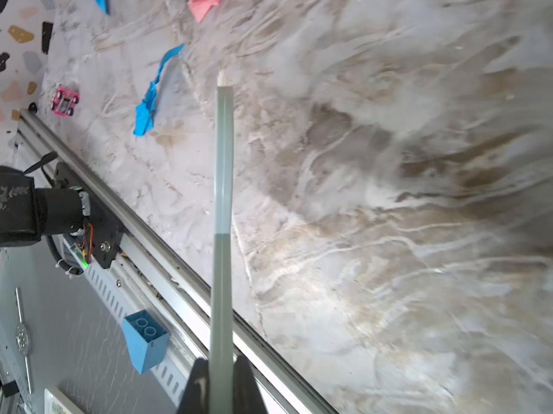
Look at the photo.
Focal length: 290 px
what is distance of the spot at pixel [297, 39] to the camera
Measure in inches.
Around 9.9 in.
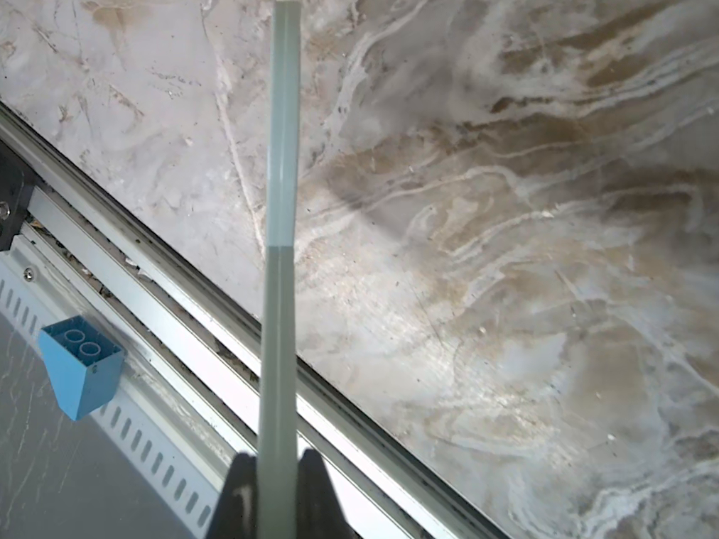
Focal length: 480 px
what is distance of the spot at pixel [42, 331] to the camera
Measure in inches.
Around 11.5 in.
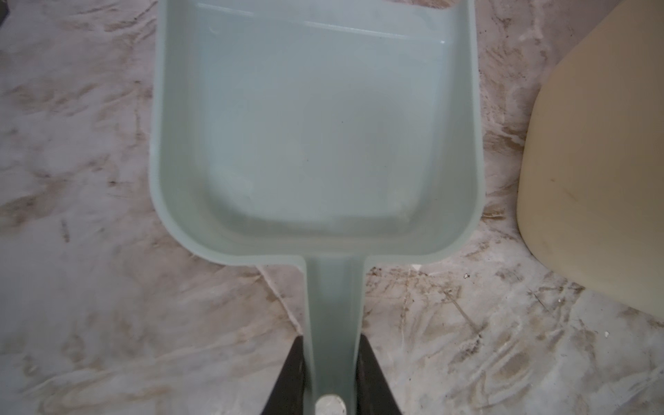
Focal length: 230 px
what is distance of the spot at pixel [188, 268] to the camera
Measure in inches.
Around 6.4 in.
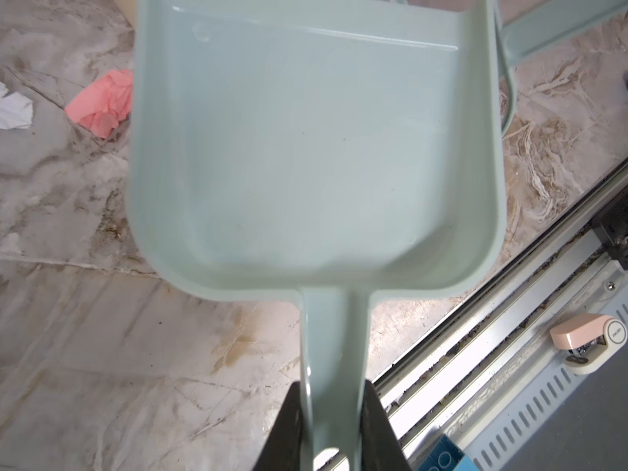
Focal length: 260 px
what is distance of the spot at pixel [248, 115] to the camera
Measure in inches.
Around 4.2 in.
